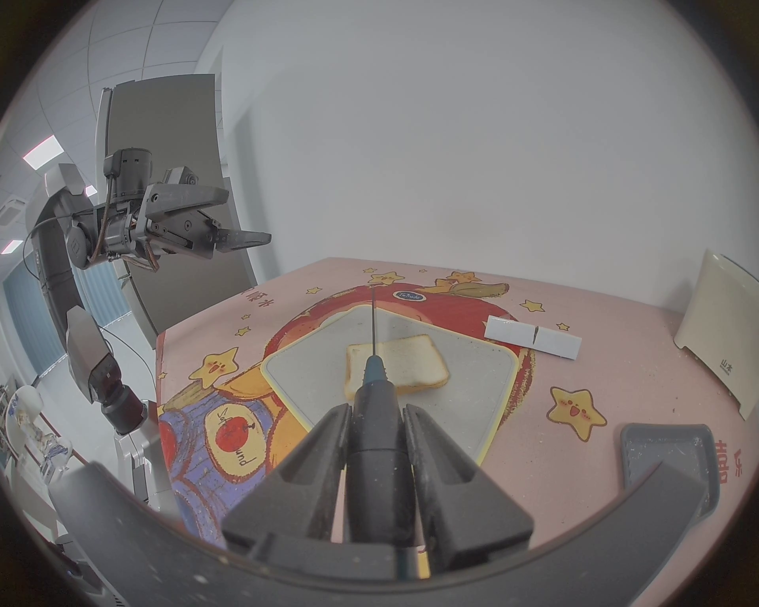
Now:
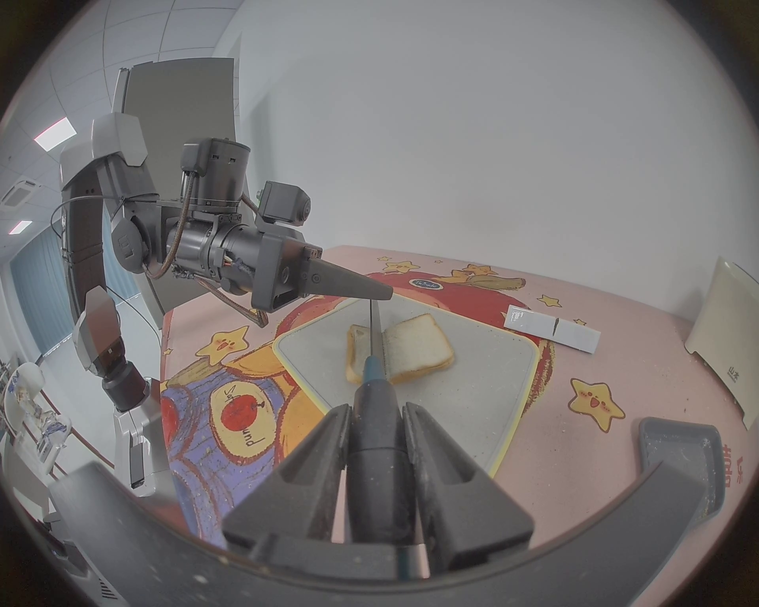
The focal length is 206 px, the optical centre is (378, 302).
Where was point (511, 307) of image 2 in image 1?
[491, 318]
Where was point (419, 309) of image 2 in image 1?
[401, 323]
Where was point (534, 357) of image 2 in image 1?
[513, 367]
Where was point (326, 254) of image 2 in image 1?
[313, 268]
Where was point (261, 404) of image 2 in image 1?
[252, 426]
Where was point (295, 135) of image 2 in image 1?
[277, 149]
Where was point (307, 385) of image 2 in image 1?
[293, 405]
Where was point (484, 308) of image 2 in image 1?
[466, 318]
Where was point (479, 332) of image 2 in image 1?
[459, 345]
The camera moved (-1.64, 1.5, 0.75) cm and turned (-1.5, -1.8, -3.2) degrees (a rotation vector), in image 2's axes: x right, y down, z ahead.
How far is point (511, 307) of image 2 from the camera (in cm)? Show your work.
Same point in image 1: (491, 318)
Lens distortion: too large to triangulate
Depth ≈ 22.2 cm
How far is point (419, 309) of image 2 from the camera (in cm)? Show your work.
Same point in image 1: (401, 323)
Lens distortion: small
Without the rotation = (401, 323) rotated by (1.5, 1.8, 3.2) degrees = (406, 319)
Disparity in x = 406 - 419 = -13 px
Pixels from centre = 406 - 378 = 28 px
Depth = (focal length × move right - pixels from centre × move ahead) / disparity = (206 × (-1.64) - 28 × 0.75) / (-13) = (-337.84 - 21) / (-13) = -358.84 / (-13) = 27.6 cm
